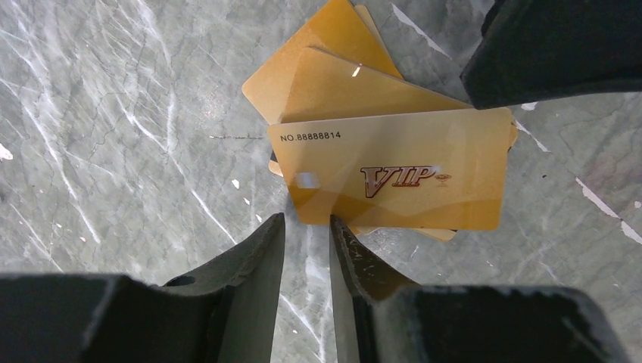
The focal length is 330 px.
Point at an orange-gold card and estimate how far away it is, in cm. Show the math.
Position in the image: (404, 170)
Opposite edges: (283, 173), (505, 168)
Apparent size = √((505 − 283)² + (173 − 168)²) = 222 px
True size ≈ 8.9 cm
Depth = focal length × true size / apparent size = 330 × 8.9 / 222 = 13.2 cm
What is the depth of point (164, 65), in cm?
14.1
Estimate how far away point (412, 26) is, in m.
0.118
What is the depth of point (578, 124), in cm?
12.0
